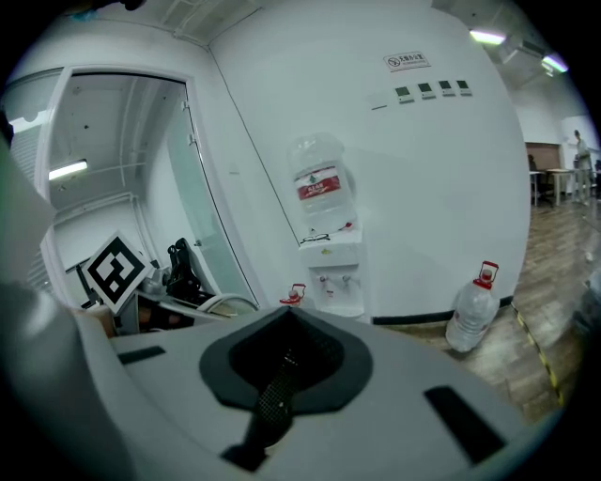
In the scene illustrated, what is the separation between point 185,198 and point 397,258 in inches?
68.44

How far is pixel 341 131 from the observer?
0.615 metres

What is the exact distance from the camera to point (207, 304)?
6.69 inches

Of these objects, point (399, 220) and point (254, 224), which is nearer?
point (399, 220)

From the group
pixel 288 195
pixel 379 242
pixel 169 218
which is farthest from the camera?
pixel 169 218

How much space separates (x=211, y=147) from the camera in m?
0.741

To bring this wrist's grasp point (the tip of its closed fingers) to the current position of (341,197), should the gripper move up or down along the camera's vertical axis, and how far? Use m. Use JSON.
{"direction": "up", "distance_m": 0.226}

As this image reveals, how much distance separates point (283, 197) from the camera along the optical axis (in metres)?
0.848

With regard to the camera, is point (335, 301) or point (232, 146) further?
point (232, 146)

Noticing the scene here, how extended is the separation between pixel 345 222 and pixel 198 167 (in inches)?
37.44

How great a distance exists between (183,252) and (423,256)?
2.557 m

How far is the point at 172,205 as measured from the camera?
152.7cm

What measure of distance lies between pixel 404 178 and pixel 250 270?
40.37 inches

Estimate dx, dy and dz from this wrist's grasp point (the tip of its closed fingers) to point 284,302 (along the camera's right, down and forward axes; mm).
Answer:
(-75, 319, 683)

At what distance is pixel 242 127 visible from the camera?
0.786m

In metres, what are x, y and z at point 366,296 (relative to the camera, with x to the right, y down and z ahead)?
(0.313, 0.259, 0.585)

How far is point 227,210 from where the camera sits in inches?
31.99

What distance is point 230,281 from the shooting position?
40.78 inches

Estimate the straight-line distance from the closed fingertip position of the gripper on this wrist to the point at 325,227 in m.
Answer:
0.551

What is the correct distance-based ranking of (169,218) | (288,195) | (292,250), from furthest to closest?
(169,218) > (292,250) > (288,195)

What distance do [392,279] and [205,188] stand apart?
1280 millimetres

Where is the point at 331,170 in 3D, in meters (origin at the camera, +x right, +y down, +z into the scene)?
(0.131, -0.275, 0.524)

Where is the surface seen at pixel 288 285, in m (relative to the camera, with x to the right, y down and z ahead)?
(-0.071, 0.345, 1.045)

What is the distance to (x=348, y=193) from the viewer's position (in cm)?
57.8

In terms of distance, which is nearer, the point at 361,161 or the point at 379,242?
the point at 361,161

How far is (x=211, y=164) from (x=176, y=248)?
1.777 m

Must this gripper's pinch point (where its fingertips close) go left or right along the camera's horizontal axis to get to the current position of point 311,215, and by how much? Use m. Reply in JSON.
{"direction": "right", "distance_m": 0.065}
